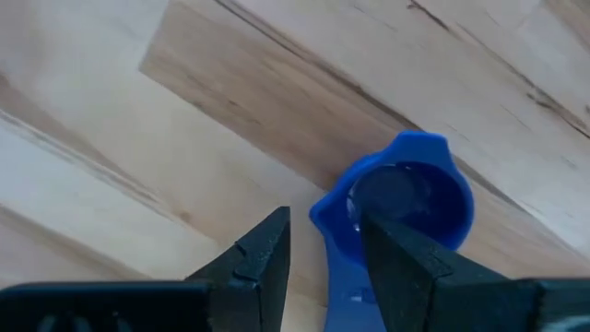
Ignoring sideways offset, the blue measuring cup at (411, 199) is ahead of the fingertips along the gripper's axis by 0.02 metres.
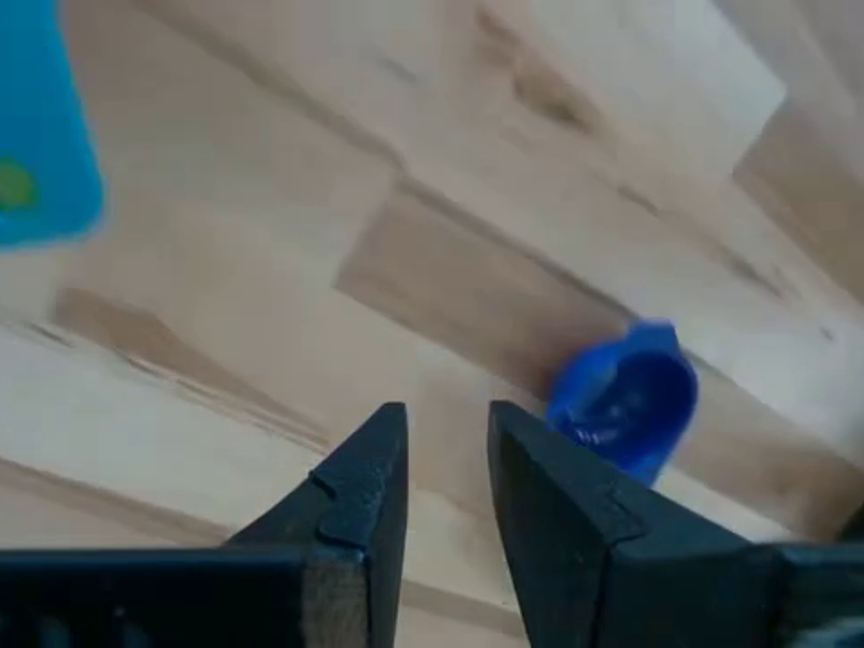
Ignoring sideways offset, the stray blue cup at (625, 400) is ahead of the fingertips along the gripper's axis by 0.10 metres.
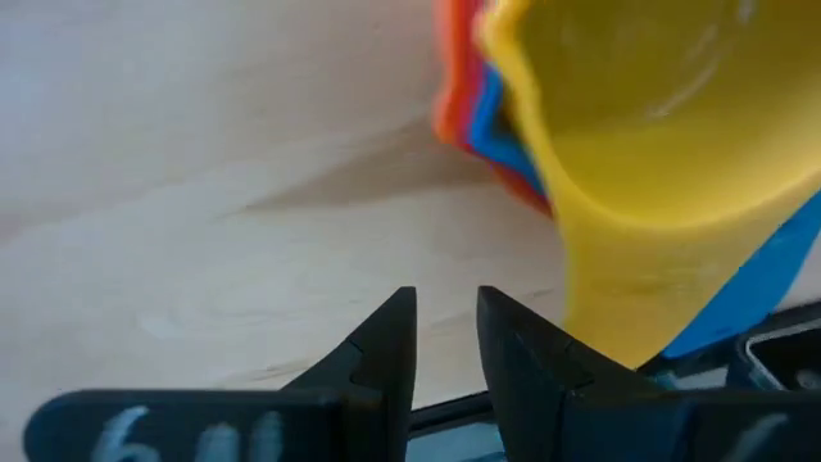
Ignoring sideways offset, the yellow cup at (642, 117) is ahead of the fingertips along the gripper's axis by 0.03 metres.
